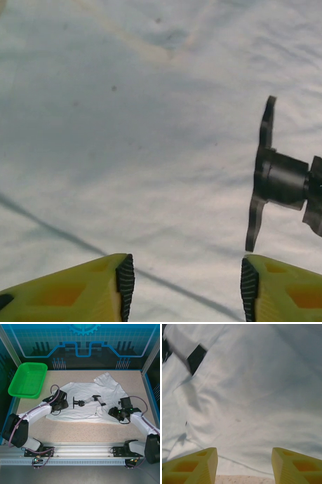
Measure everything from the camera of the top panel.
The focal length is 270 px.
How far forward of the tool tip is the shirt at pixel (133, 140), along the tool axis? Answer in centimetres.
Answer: 11.2 cm
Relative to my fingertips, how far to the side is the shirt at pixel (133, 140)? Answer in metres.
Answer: left by 0.038 m
